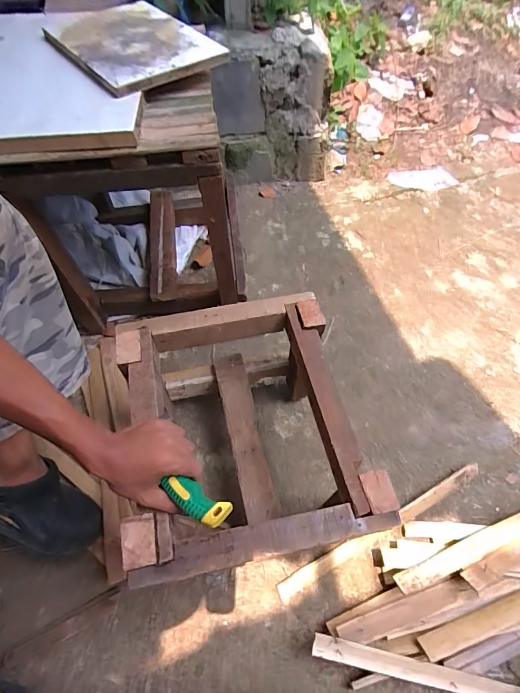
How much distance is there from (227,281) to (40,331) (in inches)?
15.28

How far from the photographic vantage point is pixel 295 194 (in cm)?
133.0

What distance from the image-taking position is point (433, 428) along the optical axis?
0.84m

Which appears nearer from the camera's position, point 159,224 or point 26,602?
point 26,602

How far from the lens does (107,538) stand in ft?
2.17

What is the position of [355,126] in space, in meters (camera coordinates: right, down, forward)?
(0.379, -0.875, 1.535)

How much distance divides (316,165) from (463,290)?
25.67 inches

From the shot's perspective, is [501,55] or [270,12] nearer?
[270,12]

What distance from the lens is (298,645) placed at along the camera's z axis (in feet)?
2.03

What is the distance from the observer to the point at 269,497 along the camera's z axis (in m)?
0.65

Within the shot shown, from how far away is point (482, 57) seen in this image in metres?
1.86

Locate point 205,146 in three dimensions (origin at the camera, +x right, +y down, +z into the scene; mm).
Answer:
(-81, -299, 576)

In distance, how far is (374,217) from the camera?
4.134ft

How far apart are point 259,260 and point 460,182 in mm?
815

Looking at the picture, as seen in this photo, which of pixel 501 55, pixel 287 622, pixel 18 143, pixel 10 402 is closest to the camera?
pixel 10 402

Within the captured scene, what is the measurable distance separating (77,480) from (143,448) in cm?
39.6

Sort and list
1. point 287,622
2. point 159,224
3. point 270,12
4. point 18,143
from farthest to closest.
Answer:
point 270,12
point 159,224
point 287,622
point 18,143

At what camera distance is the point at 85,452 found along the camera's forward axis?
42.2 centimetres

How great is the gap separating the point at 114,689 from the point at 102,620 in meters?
0.10

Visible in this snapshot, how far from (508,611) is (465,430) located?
34.5 cm

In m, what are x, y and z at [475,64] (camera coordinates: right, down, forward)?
(0.994, -1.299, 1.786)

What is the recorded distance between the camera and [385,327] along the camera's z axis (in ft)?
3.37

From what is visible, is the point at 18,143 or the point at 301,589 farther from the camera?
the point at 301,589
